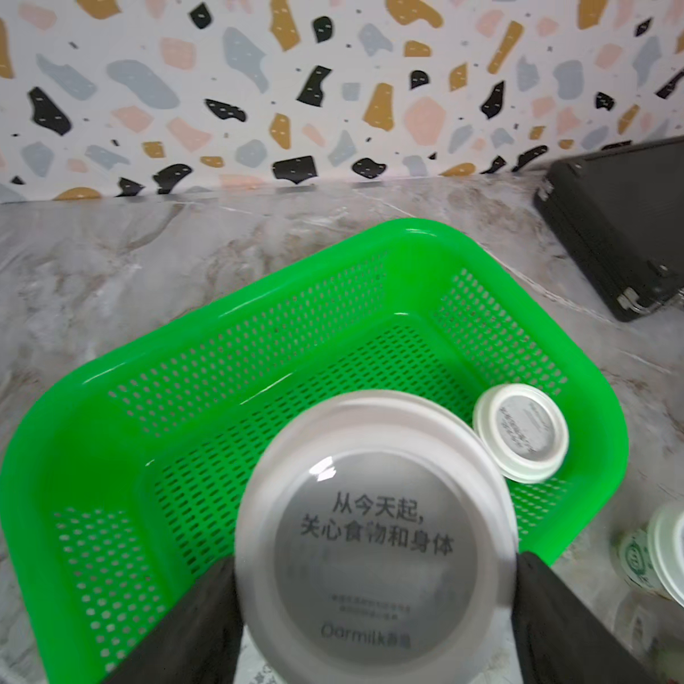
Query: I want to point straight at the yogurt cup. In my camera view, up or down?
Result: Up
